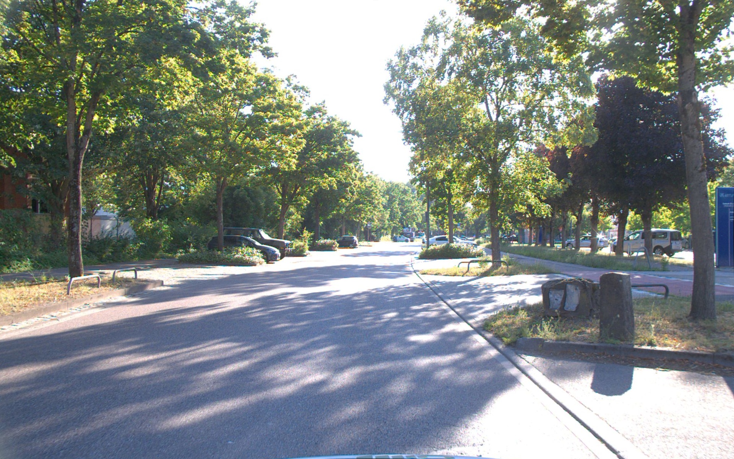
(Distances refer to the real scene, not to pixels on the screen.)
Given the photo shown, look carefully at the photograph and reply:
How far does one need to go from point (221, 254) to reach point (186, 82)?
1404cm

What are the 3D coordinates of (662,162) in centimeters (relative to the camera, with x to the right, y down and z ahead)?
(1415, -293, 3017)

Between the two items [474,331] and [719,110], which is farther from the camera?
[719,110]

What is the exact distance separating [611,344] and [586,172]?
29615 millimetres

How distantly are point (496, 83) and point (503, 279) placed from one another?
652 centimetres

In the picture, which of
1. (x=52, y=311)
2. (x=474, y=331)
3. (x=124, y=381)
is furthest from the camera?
(x=52, y=311)

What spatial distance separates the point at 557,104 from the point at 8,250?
2086 centimetres

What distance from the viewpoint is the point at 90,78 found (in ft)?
58.1

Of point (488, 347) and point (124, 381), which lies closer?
point (124, 381)

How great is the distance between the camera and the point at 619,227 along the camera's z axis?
1565 inches

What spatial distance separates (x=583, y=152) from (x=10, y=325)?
98.5 ft

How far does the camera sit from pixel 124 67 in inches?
590

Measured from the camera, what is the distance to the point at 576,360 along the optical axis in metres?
7.26

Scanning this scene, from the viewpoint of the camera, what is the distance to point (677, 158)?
2986 centimetres

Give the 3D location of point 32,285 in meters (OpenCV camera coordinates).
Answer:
(-8.84, 1.48, 16.03)

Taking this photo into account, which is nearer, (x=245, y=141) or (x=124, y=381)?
(x=124, y=381)

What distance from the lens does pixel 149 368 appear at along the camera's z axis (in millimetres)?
6739

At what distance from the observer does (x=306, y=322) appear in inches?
407

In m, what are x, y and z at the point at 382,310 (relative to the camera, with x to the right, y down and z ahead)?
(0.18, 1.56, 12.03)

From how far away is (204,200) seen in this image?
160 feet

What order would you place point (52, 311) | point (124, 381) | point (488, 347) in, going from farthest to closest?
point (52, 311) → point (488, 347) → point (124, 381)

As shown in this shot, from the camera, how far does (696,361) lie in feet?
22.6

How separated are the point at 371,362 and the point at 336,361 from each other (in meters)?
0.41
